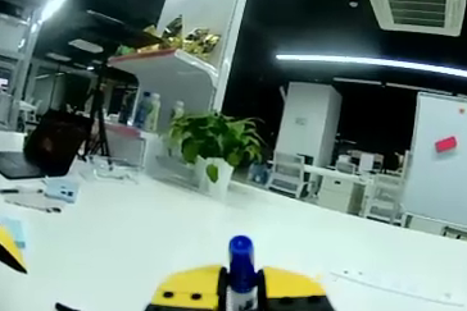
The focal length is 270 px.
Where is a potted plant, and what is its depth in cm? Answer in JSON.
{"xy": [214, 142], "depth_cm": 92.2}
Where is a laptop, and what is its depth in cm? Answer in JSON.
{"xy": [51, 146], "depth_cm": 73.1}
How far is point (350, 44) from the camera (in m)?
3.615
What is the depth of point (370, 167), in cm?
518.1
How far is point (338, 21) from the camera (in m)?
3.089
